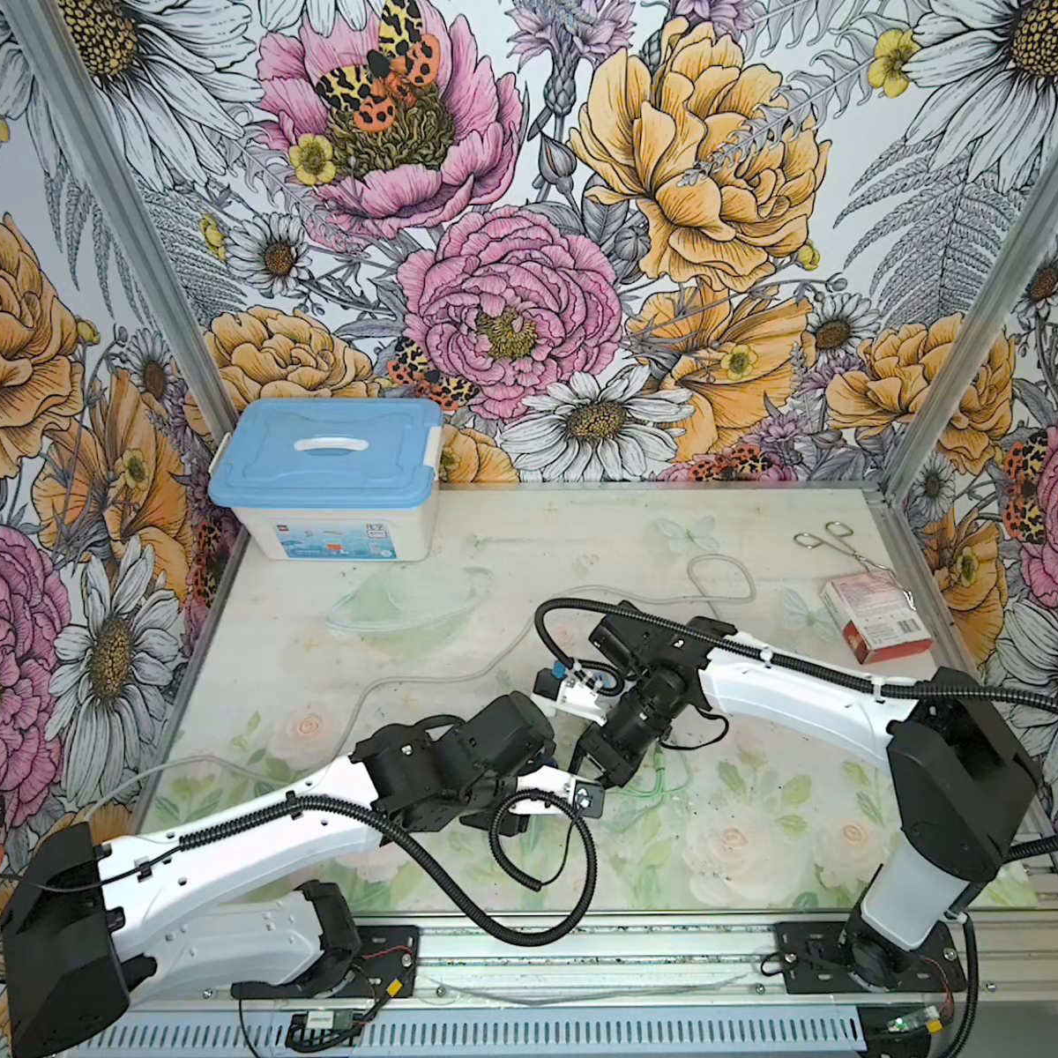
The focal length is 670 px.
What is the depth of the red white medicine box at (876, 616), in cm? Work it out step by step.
True size ≈ 13.9 cm
Edge pixels: (856, 575), (896, 657)
Apparent size = √((896 - 856)² + (657 - 575)²) = 91 px
Distance = focal length · true size / apparent size = 670 · 13.9 / 91 = 102.3 cm
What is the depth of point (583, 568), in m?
1.12
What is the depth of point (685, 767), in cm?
90.4
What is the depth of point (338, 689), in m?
0.98
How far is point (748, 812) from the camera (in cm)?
86.8
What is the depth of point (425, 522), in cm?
104.6
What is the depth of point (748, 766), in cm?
90.7
